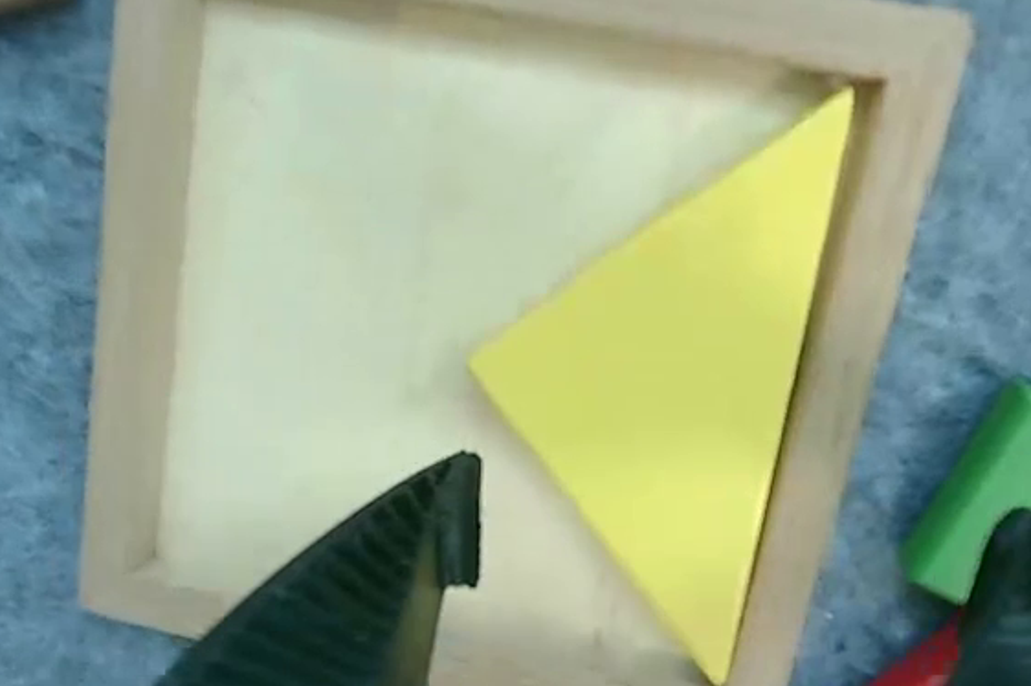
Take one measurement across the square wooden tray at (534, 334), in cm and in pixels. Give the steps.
Physical size ≈ 12.3 cm
Endpoints: (101, 267), (868, 387)
Apparent size = √((868 - 101)² + (387 - 267)²) = 776 px
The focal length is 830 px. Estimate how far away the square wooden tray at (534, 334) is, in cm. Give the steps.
Distance = focal length · physical size / apparent size = 830 · 12.3 / 776 = 13.2 cm
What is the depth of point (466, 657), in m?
0.14
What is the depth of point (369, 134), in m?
0.13
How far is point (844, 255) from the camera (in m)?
0.12
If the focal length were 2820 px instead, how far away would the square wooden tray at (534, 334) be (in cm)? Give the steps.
Distance = focal length · physical size / apparent size = 2820 · 12.3 / 776 = 44.7 cm
